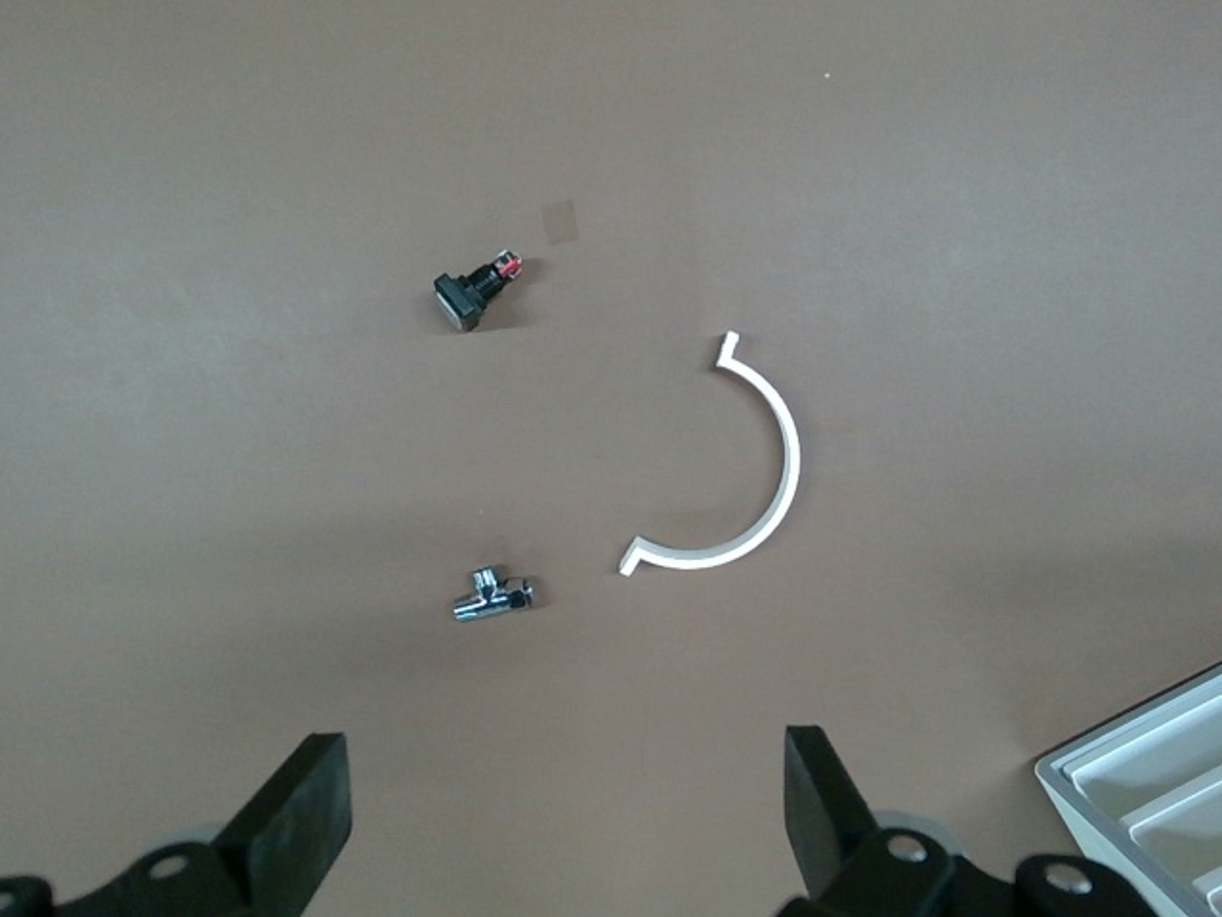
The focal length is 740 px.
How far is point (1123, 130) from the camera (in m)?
0.515
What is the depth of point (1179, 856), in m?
0.456
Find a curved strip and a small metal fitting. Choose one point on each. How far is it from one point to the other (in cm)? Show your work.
Curved strip: pixel (642, 549), depth ≈ 54.3 cm
Small metal fitting: pixel (493, 597), depth ≈ 55.9 cm
Gap in the image plane ≈ 11.8 cm
Depth gap = 55.9 - 54.3 = 1.6 cm
Straight-line distance = sqrt(gap in the image plane^2 + depth gap^2) = sqrt(11.8^2 + 1.6^2) = 11.9 cm
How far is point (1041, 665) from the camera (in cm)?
56.3
